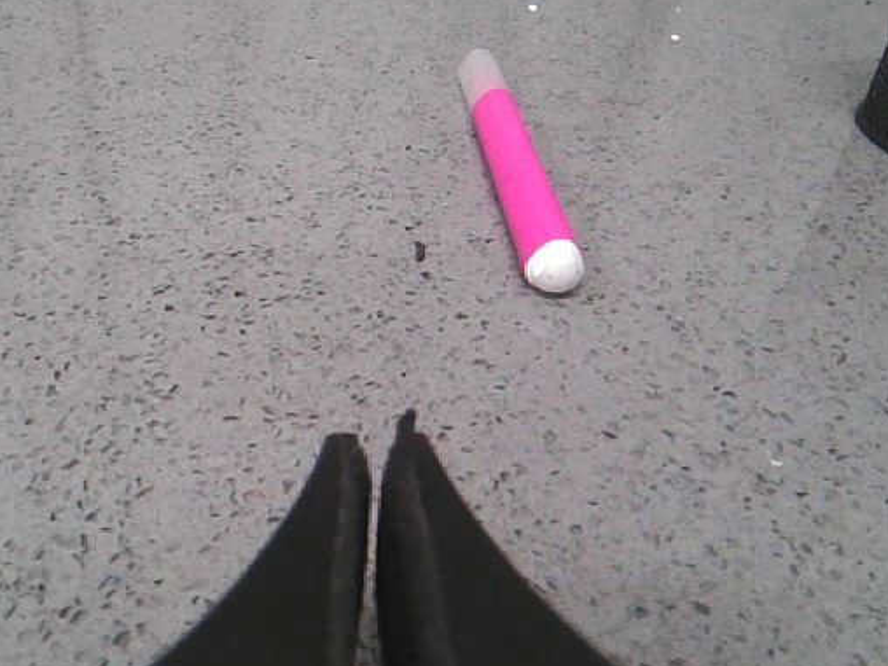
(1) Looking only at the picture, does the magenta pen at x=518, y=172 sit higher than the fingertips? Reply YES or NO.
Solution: YES
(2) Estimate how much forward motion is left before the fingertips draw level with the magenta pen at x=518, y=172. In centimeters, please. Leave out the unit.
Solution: 14.2
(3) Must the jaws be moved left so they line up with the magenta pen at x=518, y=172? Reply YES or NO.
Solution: NO
